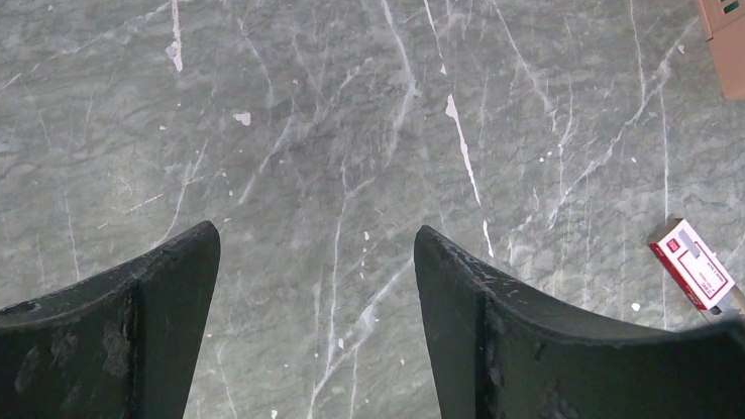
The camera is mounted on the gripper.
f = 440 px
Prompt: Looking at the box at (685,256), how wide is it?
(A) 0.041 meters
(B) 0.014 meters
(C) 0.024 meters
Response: A

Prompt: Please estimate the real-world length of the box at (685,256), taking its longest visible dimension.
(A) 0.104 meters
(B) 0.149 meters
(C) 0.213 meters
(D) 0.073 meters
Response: D

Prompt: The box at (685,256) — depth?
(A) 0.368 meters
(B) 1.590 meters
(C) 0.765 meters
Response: A

